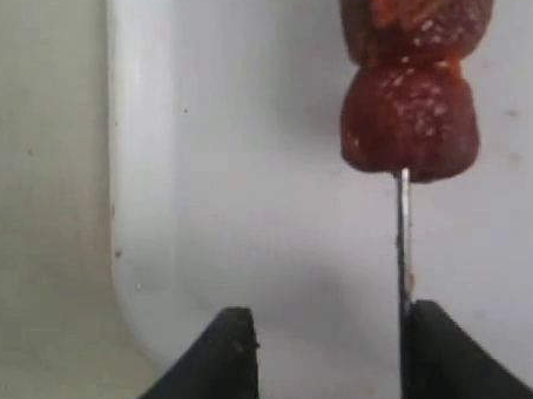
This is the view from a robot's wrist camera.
How much lateral travel brings the tool tip in line with the metal skewer? Answer in centimetres. Positive means right.
Answer: +1.5
what is distance of the metal skewer to the camera
Answer in centimetres.
Answer: 11.7
